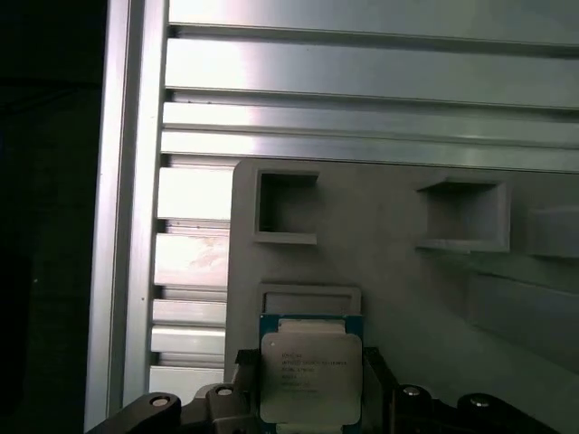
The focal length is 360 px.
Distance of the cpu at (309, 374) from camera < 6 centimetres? no
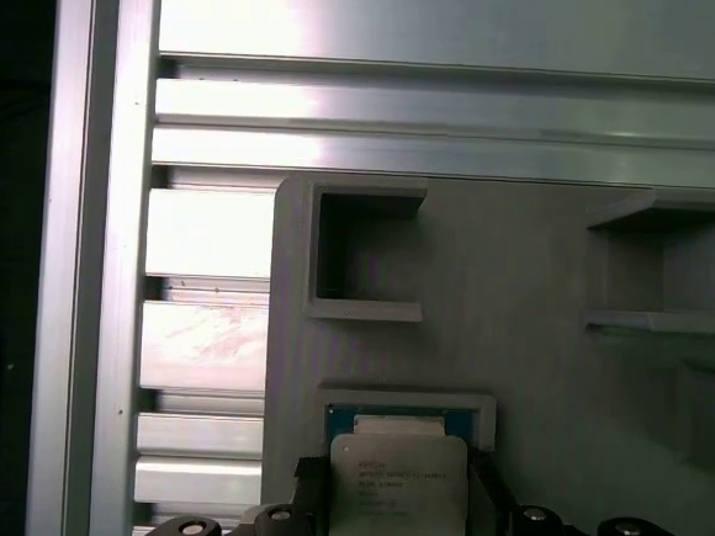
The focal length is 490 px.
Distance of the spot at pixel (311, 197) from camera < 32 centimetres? yes
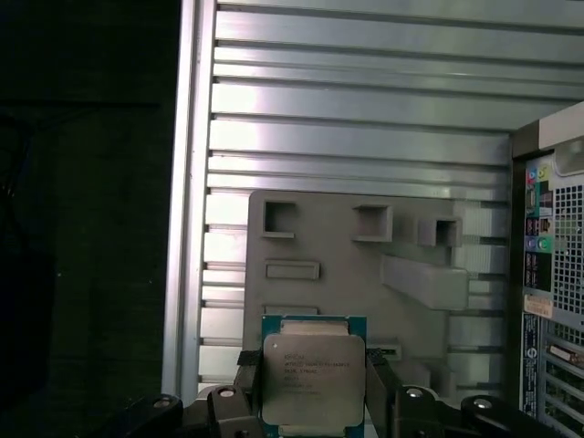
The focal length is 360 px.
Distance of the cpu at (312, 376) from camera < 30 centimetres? yes
